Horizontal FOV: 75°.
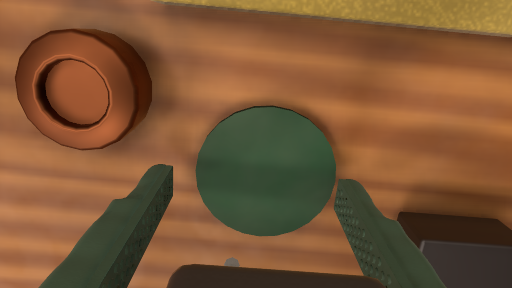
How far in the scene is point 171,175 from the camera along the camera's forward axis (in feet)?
0.520

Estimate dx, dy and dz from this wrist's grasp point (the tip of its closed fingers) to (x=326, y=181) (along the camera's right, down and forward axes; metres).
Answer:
(0.039, -0.001, 0.015)

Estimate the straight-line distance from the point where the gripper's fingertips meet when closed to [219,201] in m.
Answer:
0.029

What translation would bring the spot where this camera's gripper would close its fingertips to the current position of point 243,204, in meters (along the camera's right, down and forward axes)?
(-0.007, 0.012, 0.019)

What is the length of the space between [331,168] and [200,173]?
70 millimetres

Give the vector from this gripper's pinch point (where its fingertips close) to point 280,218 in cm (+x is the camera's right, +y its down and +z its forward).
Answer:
(1.4, 2.1, 2.2)

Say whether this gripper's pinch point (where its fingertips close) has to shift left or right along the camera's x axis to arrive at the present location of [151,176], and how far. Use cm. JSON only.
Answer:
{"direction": "left", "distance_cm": 4.6}

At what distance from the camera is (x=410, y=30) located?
0.164 metres

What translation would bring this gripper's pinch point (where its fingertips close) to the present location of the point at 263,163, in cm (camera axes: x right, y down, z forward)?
(0.4, -1.1, 1.1)

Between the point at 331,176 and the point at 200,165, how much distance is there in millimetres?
71

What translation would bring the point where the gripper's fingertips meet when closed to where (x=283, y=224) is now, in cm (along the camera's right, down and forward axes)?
(1.6, 2.4, 2.3)

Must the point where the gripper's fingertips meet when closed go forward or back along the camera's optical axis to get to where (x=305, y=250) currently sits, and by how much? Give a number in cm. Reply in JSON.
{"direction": "forward", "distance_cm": 3.7}

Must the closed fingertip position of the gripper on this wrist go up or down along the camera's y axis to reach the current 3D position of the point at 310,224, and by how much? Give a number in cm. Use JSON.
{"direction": "down", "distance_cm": 2.6}

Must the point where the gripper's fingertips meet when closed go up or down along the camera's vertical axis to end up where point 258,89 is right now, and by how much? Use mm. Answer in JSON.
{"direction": "up", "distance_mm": 50}

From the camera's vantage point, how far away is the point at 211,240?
0.662 ft

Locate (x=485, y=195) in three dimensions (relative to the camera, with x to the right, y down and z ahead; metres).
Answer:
(0.132, 0.030, 0.193)

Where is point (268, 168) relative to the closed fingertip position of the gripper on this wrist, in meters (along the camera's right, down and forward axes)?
(0.007, -0.008, 0.012)

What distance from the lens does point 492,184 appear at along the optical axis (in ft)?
0.627

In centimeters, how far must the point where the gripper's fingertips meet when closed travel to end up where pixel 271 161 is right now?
1.9

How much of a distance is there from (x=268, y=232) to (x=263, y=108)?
73 mm
